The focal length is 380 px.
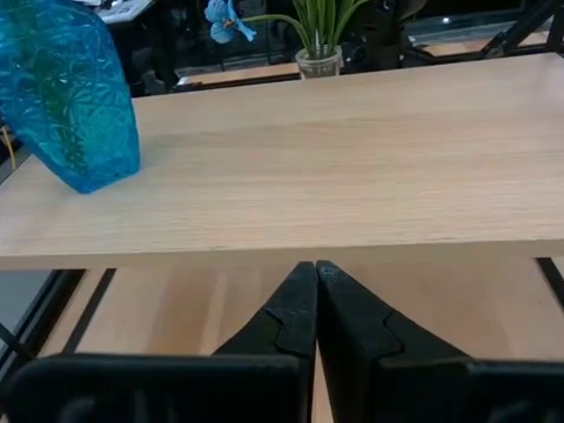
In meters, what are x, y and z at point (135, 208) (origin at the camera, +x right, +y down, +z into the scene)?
(-0.085, -0.002, 0.218)

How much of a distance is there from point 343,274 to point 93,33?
0.179 m

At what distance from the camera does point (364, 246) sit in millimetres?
174

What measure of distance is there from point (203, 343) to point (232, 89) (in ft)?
0.716

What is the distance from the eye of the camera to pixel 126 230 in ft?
0.666

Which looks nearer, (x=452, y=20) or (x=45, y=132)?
(x=45, y=132)

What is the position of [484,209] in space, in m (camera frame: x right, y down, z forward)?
(0.095, -0.001, 0.181)

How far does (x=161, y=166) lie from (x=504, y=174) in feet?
0.660

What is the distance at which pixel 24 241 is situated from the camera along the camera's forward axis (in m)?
0.208

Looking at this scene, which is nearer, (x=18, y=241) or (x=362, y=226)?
(x=362, y=226)

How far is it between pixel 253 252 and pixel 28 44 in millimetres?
148

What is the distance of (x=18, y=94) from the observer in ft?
0.602

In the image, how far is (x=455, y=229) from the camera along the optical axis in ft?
0.571

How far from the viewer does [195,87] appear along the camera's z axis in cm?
70.7

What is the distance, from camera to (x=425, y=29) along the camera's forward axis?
0.818 metres

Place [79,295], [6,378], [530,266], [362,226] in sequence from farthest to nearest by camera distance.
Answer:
[79,295]
[530,266]
[6,378]
[362,226]

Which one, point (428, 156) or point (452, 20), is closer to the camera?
point (428, 156)

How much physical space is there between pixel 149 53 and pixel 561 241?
2.476 meters

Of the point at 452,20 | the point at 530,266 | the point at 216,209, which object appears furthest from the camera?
the point at 452,20

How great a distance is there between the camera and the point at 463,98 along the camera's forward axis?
26.6 centimetres

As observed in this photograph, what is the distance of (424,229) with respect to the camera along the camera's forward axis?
176 mm

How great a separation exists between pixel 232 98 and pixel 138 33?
2.116m

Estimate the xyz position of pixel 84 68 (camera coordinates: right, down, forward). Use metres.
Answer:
(-0.103, -0.074, 0.193)
